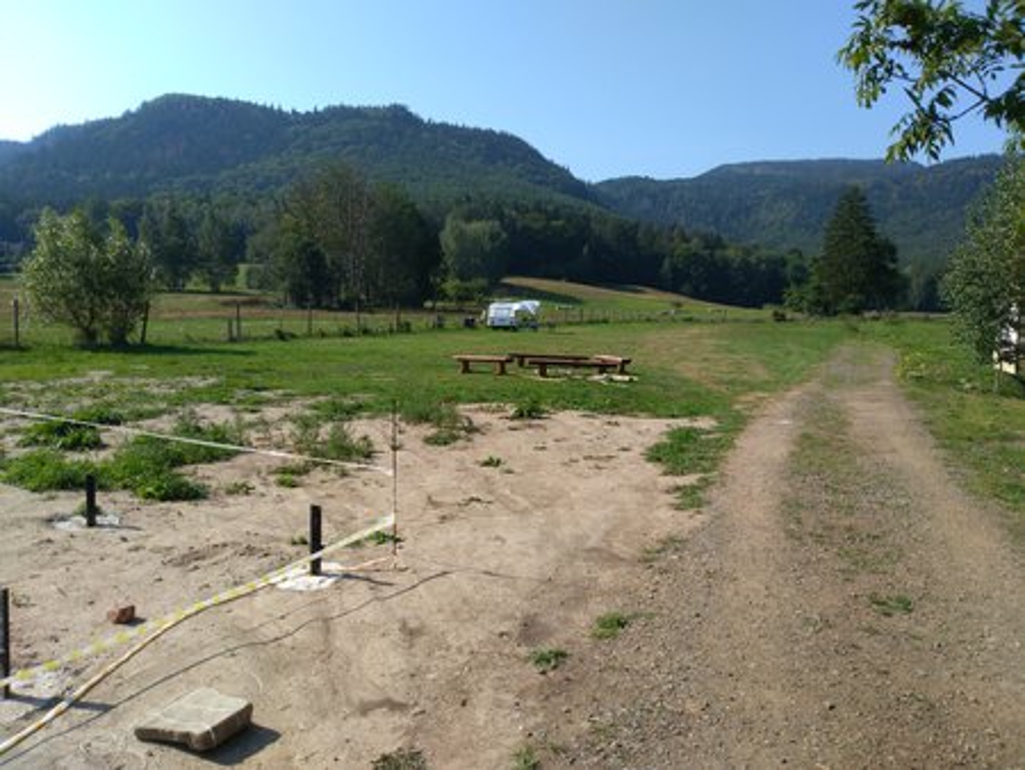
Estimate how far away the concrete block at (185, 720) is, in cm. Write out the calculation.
Opposite edges: (133, 731), (252, 705)
Actual size ≈ 44.7 cm
Size in pixels = √((252 - 133)² + (731 - 705)²) = 122 px
Focal length ≈ 770 px
Depth = focal length × actual size / size in pixels = 770 × 44.7 / 122 = 282.1 cm
